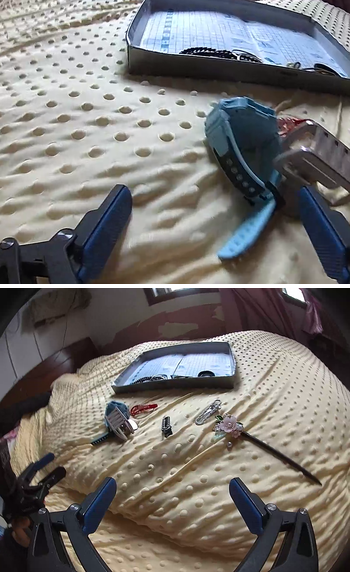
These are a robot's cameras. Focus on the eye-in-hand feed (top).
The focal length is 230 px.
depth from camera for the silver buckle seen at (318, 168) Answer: 0.112 m
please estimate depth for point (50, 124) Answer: 0.148 m
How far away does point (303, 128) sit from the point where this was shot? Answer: 0.126 m
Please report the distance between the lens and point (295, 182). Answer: 0.129 m
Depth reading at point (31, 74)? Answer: 0.201 m
